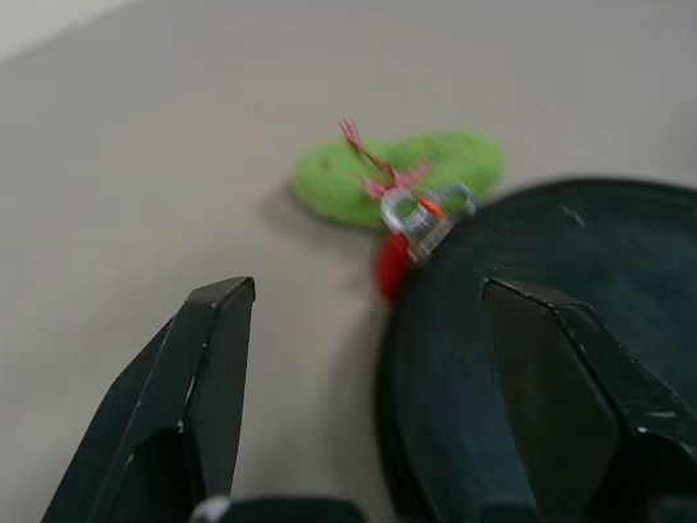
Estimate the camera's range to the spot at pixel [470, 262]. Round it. 18 centimeters.
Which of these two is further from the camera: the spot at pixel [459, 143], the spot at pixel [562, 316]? I think the spot at pixel [459, 143].
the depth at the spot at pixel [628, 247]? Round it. 18 centimeters, roughly.
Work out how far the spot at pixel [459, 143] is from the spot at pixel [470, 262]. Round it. roughly 6 centimeters
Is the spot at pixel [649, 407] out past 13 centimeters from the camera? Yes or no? No
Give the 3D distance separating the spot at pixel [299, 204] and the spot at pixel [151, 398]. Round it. Best guess: 15 centimeters.
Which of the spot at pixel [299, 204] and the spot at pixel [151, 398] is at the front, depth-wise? The spot at pixel [151, 398], I think.
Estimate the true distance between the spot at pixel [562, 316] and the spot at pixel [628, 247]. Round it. About 12 centimeters, straight-line.
